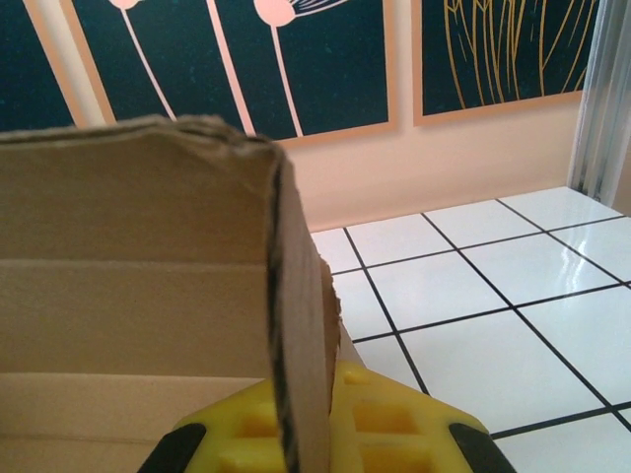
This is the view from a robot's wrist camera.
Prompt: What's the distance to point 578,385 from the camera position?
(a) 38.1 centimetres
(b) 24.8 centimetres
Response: b

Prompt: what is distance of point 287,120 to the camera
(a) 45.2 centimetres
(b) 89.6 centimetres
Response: a

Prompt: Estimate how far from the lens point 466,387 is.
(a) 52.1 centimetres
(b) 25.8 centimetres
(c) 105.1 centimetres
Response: b

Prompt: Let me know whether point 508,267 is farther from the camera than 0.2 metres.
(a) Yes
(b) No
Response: a

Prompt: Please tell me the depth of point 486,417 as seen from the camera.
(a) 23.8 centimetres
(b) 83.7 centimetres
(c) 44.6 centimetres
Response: a

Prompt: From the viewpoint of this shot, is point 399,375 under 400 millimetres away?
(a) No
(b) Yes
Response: b

